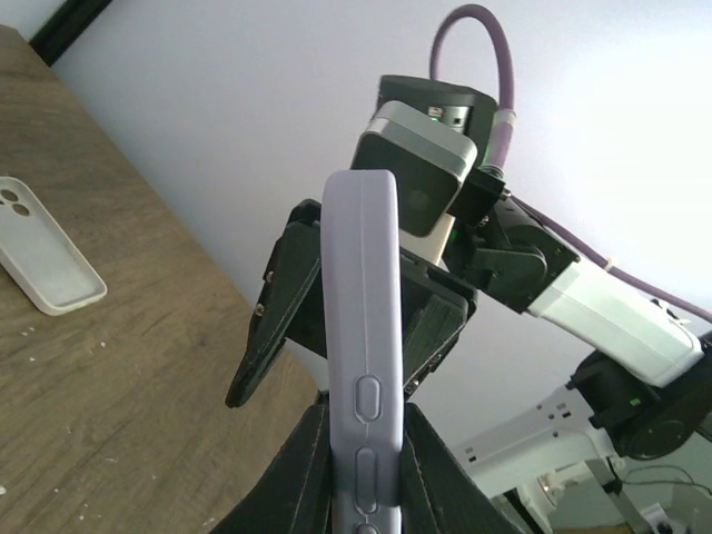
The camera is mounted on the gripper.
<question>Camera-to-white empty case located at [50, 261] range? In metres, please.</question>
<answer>about 0.425 m</answer>
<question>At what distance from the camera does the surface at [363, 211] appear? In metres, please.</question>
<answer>about 0.074 m</answer>
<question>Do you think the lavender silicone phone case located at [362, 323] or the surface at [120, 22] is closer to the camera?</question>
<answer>the lavender silicone phone case located at [362, 323]</answer>
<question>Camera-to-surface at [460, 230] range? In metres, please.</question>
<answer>about 0.289 m</answer>
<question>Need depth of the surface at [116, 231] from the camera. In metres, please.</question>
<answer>about 0.540 m</answer>
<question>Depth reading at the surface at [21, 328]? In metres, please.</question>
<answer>about 0.365 m</answer>
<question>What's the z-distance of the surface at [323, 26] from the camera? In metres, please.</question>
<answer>about 0.644 m</answer>
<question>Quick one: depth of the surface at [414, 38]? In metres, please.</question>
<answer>about 0.638 m</answer>
